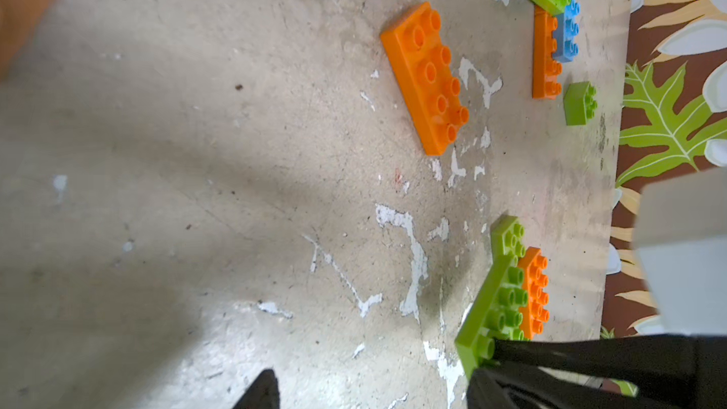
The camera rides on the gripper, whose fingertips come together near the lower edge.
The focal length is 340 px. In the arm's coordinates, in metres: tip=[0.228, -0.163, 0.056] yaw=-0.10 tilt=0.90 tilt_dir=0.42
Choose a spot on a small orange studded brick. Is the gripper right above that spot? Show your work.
Small orange studded brick: pixel (534, 262)
Spot straight below the gripper: (283, 336)
Gap right in the picture ≈ 0.212 m
Gap up in the picture ≈ -0.010 m (as if seen from straight overhead; perspective puts the point's pixel above the landing spot)
Picture right, in the arm's axes = (cos(yaw), sin(yaw)) = (cos(-0.10), sin(-0.10)) = (0.995, -0.100)
Picture up, in the arm's axes = (-sin(yaw), cos(yaw)) = (0.100, 0.995)
Move = gap right × picture right + gap up × picture up = 0.212 × (0.995, -0.100) + (-0.010) × (0.100, 0.995) = (0.210, -0.031) m
Goal = tip + move = (0.228, -0.163) + (0.210, -0.031) = (0.438, -0.194) m
Length of the move = √(0.210² + (-0.031)²) = 0.212 m
Lined up (within 0.02 m)? 0.212 ≥ 0.02, so no
